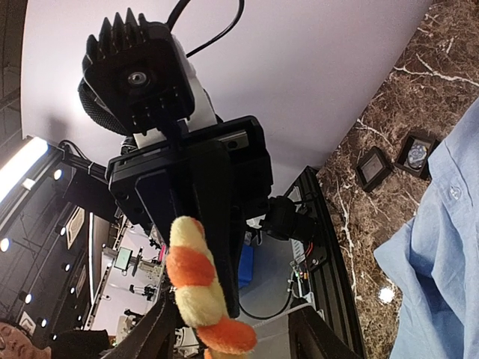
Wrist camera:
For alignment with the light blue garment at x=429, y=258, would you move the gripper left or right?
Right, that's it.
How much more must the gripper move forward for its fingers to be level with the light blue garment at x=429, y=258? Use centimetres. Roughly is fine.
10 cm ahead.
